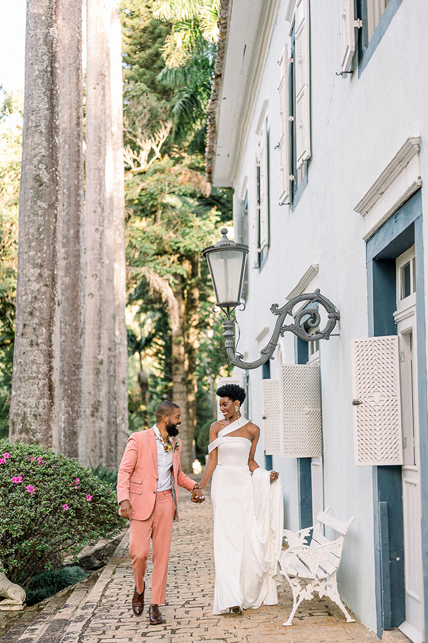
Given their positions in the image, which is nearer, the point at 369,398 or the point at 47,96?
the point at 369,398

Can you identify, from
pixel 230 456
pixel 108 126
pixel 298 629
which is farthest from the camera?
pixel 108 126

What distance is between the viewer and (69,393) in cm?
1178

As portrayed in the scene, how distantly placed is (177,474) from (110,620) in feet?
4.24

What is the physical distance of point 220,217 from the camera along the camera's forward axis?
2712cm

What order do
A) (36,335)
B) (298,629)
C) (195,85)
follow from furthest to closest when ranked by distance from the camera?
(195,85) > (36,335) > (298,629)

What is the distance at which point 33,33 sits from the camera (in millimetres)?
9664

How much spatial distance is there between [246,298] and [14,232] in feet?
28.0

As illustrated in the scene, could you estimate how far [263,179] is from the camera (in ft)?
38.0

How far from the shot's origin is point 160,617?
5.94m

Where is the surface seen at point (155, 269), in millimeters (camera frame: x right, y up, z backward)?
(-1910, 1699, -24578)

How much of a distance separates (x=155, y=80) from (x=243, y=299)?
14.8 meters

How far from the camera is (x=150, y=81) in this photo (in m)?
28.3

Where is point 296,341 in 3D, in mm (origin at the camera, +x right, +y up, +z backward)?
(960, -228, -8703)

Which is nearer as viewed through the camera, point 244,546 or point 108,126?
point 244,546

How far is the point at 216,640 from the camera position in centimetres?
529

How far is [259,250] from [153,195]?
13.2m

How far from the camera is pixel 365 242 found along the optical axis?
5.38 m

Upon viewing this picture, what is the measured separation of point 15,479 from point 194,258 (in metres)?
19.6

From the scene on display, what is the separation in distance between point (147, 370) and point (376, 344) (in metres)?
42.1

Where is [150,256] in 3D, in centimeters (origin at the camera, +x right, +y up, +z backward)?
(-211, 217, -2492)

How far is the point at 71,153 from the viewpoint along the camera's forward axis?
12320 millimetres

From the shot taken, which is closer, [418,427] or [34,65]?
[418,427]
